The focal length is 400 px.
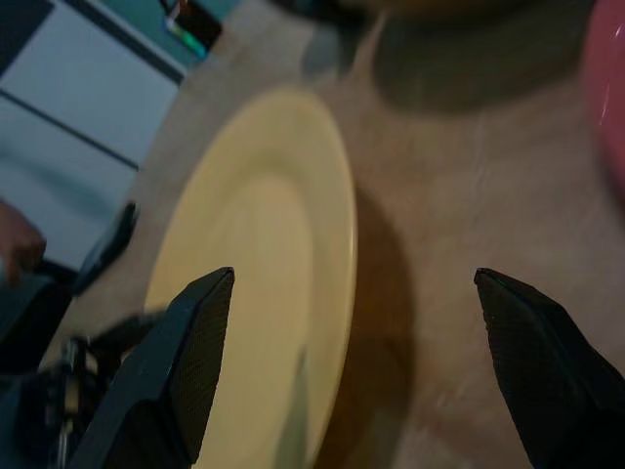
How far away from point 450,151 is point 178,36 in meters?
0.649

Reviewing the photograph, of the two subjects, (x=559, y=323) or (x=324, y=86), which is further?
(x=324, y=86)

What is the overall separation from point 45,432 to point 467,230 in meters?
0.230

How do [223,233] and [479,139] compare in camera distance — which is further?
[223,233]

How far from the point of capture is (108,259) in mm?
484

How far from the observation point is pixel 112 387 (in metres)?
0.065

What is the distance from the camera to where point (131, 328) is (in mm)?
251

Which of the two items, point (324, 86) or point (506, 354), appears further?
point (324, 86)

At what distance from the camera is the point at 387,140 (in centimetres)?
18.4

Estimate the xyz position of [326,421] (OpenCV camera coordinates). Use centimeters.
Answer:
(0.4, 5.4, 11.1)

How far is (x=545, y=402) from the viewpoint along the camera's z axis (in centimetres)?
7.3

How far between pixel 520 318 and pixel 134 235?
461 millimetres

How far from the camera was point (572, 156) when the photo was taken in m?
0.116

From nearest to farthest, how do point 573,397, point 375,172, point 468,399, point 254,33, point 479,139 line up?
point 573,397 → point 468,399 → point 479,139 → point 375,172 → point 254,33

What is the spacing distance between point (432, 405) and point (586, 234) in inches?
2.54

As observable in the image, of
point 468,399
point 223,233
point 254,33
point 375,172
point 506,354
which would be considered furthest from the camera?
point 254,33

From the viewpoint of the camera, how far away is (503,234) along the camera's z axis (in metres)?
0.123

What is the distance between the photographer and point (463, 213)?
0.446 feet

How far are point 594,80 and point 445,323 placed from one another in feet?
0.262

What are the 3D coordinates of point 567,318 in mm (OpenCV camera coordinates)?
(49, 17, 76)

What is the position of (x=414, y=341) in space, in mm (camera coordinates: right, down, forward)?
(34, 37, 130)

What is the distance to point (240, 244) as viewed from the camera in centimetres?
22.7

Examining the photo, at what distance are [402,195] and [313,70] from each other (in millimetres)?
165
